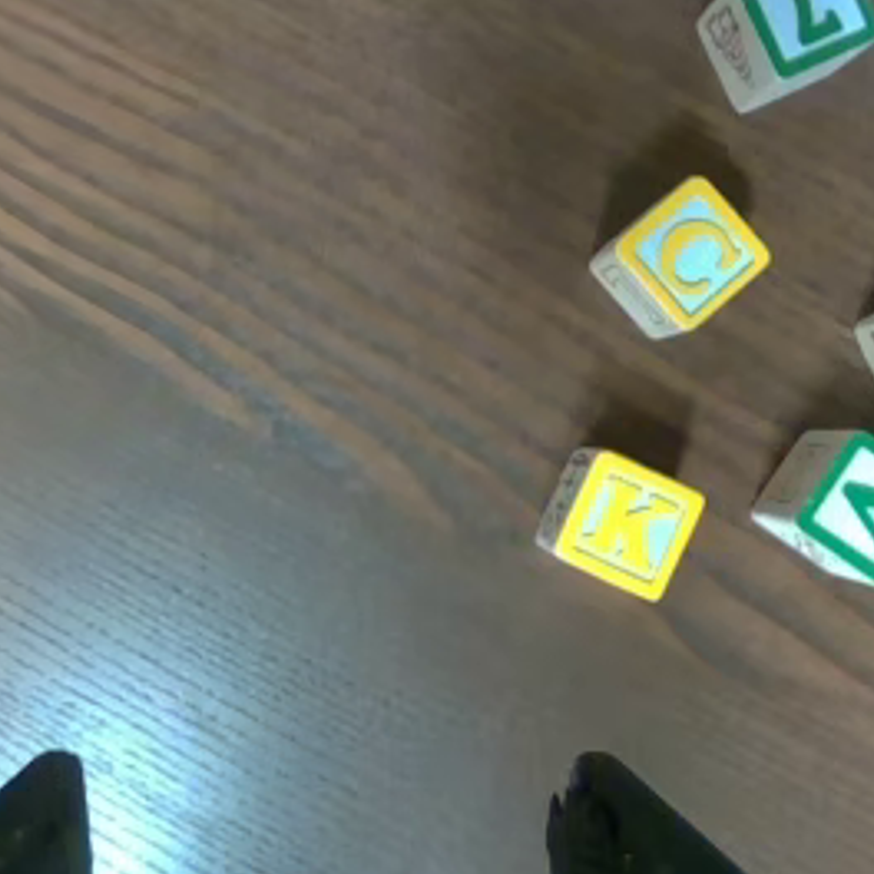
Looking at the picture, what's the actual width of the block @ 677,266 in meters? Number only.
0.037
